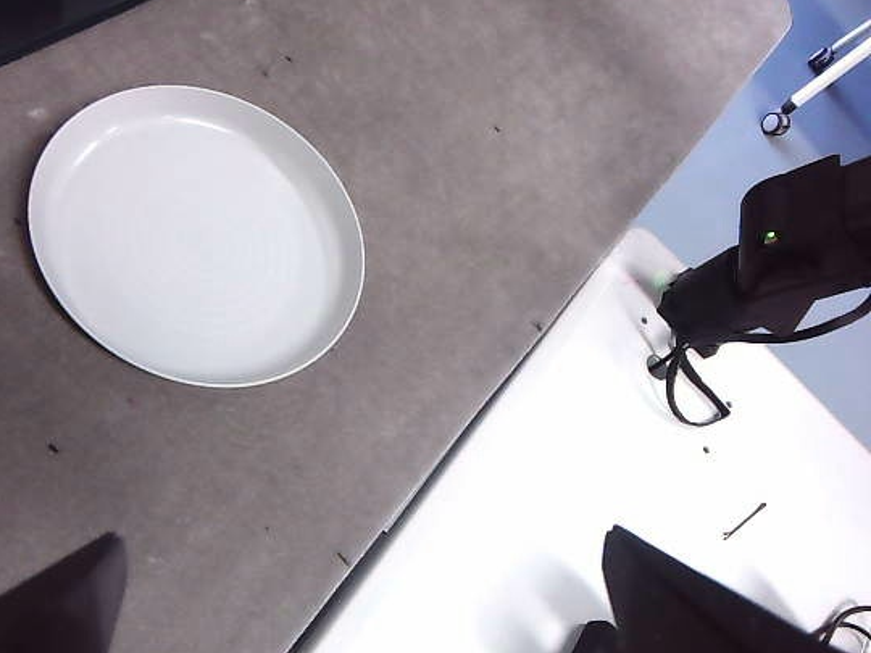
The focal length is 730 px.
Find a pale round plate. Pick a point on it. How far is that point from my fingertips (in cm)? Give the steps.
Where the fingertips would meet: pixel (372, 549), depth ≈ 12.3 cm
Pale round plate: pixel (195, 231), depth ≈ 42.1 cm
Forward = object depth - fingertip depth = 42.1 - 12.3 = 29.8 cm
Right of the fingertips ≈ -9.9 cm
Down from the fingertips ≈ -11.1 cm
Total distance = sqrt(forward^2 + right^2 + down^2) = sqrt(29.8^2 + (-9.9)^2 + (-11.1)^2) = 33.3 cm
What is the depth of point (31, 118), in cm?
40.6
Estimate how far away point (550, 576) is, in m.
0.450
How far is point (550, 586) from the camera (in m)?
0.448
